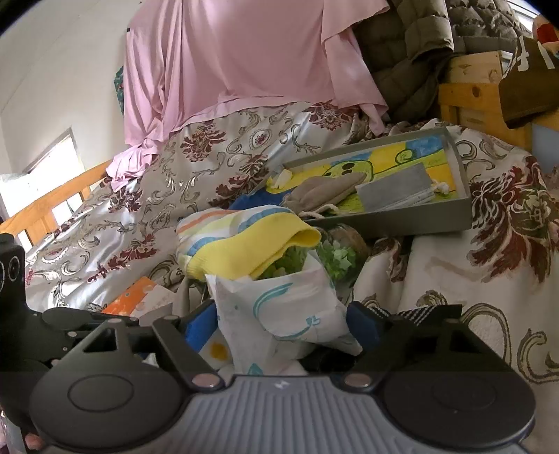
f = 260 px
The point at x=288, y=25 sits 76 cm from the camera.
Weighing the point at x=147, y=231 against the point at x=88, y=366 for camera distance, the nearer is the point at x=88, y=366.
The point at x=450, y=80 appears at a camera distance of 43 cm.
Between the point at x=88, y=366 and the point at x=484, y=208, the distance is 31 cm.
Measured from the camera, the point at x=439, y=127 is 35 cm away.
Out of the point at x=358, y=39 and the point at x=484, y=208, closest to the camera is the point at x=484, y=208.
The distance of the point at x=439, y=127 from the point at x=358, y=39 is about 45 cm.
